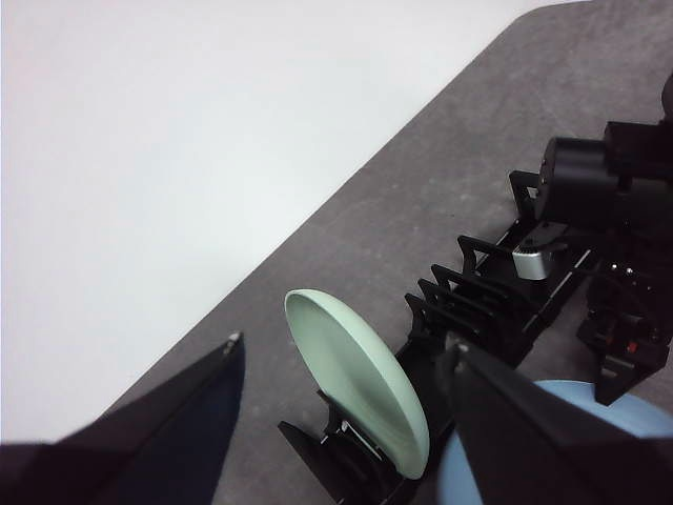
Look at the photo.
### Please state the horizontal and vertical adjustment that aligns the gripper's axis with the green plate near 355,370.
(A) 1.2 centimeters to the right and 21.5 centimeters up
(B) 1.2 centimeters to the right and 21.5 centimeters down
B

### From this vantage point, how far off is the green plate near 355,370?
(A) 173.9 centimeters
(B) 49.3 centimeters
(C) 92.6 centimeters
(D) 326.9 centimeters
B

